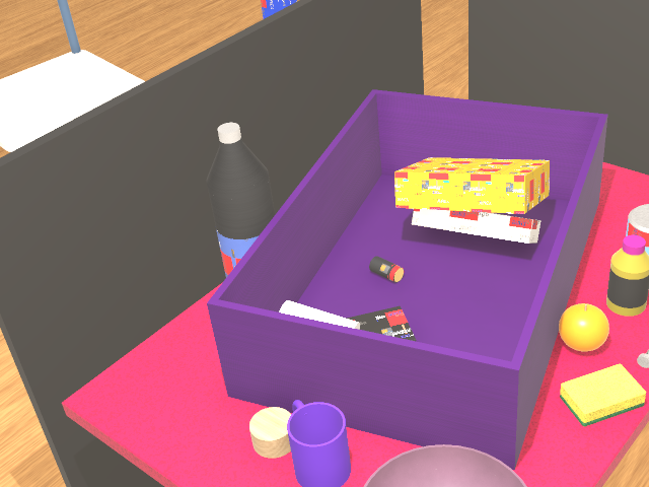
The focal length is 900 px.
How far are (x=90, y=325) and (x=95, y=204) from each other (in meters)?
0.192

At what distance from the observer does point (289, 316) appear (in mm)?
1108

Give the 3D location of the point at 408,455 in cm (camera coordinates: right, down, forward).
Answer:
(9.9, 25.0, 106.2)

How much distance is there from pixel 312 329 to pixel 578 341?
1.248 ft

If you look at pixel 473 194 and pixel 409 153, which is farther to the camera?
pixel 409 153

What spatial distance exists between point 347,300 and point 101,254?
0.374 m

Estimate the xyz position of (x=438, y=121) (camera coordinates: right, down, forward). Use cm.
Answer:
(19.6, -21.0, 154.6)

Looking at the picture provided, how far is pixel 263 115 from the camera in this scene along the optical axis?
1.487 m

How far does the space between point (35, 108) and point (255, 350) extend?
1.561 meters

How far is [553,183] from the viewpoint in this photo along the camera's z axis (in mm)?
1527

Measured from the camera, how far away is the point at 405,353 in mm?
1053

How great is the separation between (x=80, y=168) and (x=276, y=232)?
0.284 meters

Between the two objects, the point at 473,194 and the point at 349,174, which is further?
the point at 349,174

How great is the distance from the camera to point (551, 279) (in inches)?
44.11

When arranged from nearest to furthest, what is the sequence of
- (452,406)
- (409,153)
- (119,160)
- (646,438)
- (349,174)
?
(452,406) < (119,160) < (349,174) < (409,153) < (646,438)

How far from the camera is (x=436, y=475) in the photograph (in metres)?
1.071

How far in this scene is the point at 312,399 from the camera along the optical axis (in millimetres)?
1173

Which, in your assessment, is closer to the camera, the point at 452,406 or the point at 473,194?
the point at 452,406

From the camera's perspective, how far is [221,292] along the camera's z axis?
1.158 m

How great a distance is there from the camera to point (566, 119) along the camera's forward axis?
4.751 feet

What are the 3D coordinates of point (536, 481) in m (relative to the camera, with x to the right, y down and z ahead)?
(0.256, 0.286, 1.081)

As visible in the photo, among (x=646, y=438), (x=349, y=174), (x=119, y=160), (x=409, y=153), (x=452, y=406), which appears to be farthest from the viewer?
(x=646, y=438)

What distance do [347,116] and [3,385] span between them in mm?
1191
